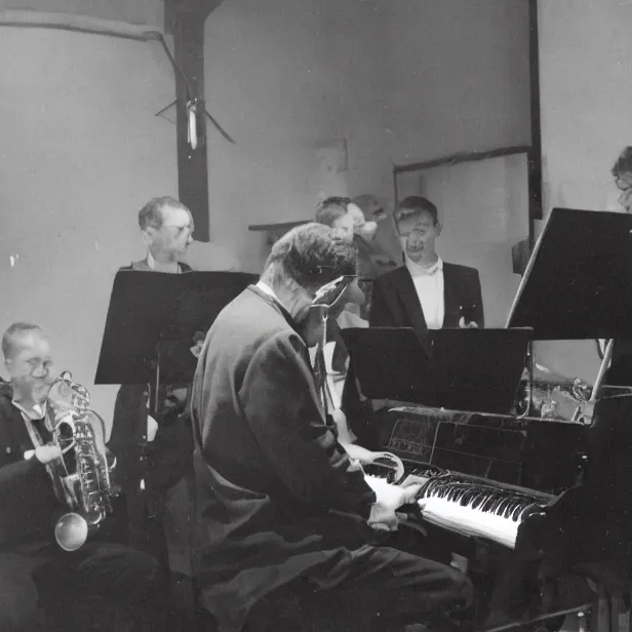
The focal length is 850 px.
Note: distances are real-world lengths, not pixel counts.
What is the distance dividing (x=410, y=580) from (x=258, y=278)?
113cm

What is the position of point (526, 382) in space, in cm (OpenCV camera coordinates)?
(66, 21, 266)

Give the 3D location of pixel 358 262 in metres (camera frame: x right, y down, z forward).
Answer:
(0.15, -0.20, 3.08)

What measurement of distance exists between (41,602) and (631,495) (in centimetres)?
195

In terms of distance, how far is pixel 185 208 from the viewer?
2945 millimetres

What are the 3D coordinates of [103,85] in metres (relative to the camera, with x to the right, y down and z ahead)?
(-0.72, -0.78, 2.89)

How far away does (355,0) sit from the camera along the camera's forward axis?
303 centimetres

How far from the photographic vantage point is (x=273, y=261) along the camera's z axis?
243cm

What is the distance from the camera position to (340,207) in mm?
3054

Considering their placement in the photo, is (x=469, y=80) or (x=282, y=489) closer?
(x=282, y=489)

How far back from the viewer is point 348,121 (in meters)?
3.06

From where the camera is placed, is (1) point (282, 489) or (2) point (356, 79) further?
(2) point (356, 79)

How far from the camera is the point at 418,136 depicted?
311 centimetres

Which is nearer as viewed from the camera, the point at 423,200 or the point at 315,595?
the point at 315,595

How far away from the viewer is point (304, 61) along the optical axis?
3.02m

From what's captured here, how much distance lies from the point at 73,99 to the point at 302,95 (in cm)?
78

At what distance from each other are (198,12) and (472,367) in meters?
1.53

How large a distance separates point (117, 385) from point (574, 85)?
6.46ft

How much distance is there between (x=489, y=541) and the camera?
93.5 inches

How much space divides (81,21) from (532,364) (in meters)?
1.88

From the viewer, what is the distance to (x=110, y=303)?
9.50 ft
